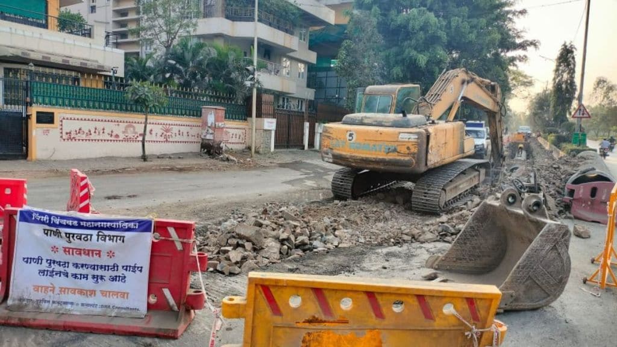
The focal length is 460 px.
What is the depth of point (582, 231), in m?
7.992
